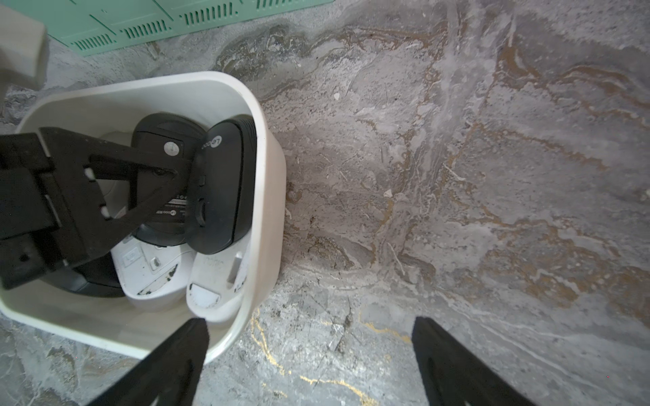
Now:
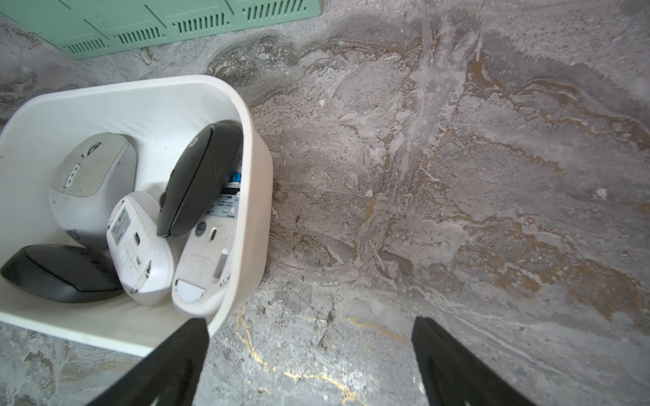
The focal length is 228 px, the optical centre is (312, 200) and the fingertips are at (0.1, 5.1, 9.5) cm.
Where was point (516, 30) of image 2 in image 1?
[555, 10]
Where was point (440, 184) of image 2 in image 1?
[466, 184]
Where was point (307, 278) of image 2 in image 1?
[322, 281]
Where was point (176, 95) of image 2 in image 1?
[185, 93]
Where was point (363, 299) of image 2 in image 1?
[381, 304]
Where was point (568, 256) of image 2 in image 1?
[610, 263]
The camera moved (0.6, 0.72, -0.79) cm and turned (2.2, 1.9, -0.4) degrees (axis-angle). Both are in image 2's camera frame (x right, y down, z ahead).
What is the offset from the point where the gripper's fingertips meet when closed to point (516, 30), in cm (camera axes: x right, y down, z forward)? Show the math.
In image 1: (555, 10)
Lens distortion: small
Without the rotation = (555, 10) rotated by (-2.2, -1.9, 0.4) degrees = (534, 32)
Parallax in x = 534 − 516 = 18 px
Pixels from centre = 534 − 312 = 222 px
Depth = (focal length × move right − pixels from centre × move ahead) ÷ parallax = (228 × 0.6 − 222 × (-0.79)) ÷ 18 = (136.8 − (-175.38)) ÷ 18 = 312.18 ÷ 18 = 17.3 cm
Right of the camera ≈ 15.6 cm
Down from the camera ≈ -12.1 cm
Offset = (right, down, depth) − fingertips = (15.6, -12.1, 17.3) − (0.1, 5.1, 9.5) = (15.5, -17.2, 7.8) cm
Between the fingers? no
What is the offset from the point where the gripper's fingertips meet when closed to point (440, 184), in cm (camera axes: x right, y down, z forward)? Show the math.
In image 1: (466, 184)
Lens distortion: small
Without the rotation = (466, 184) rotated by (-2.2, -1.9, 0.4) degrees = (455, 194)
Parallax in x = 455 − 440 = 15 px
Pixels from centre = 455 − 312 = 143 px
Depth = (focal length × move right − pixels from centre × move ahead) ÷ parallax = (228 × 0.6 − 143 × (-0.79)) ÷ 15 = (136.8 − (-112.97)) ÷ 15 = 249.77 ÷ 15 = 16.7 cm
Right of the camera = (x − centre x) × depth ÷ focal length = (440 − 312) × 16.7 ÷ 228 = 9.4 cm
Down from the camera = (y − centre y) × depth ÷ focal length = (184 − 200) × 16.7 ÷ 228 = -1.2 cm
Offset = (right, down, depth) − fingertips = (9.4, -1.2, 16.7) − (0.1, 5.1, 9.5) = (9.3, -6.3, 7.2) cm
Between the fingers? no
